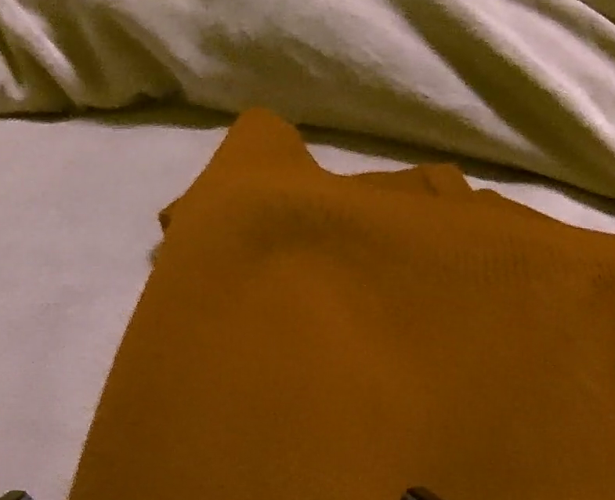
Which one is more distant from the lens: pixel 146,196 or pixel 433,139? Answer: Pixel 433,139
I'm wondering how far pixel 276,132 is from pixel 363,299. Answer: About 4.1 inches
What's the depth of pixel 331,151 in this frame? Answer: About 13.8 inches
Where along the depth axis is pixel 276,132, counting from the camera? Answer: About 10.8 inches
What distance is pixel 396,342 from the camera at? Answer: About 7.8 inches
Distance of pixel 363,299 from the lens? Answer: About 8.2 inches
Measure the straight-line distance from pixel 433,139 to pixel 146,196. Answer: About 6.8 inches
please estimate depth for pixel 401,201 Answer: About 10.2 inches
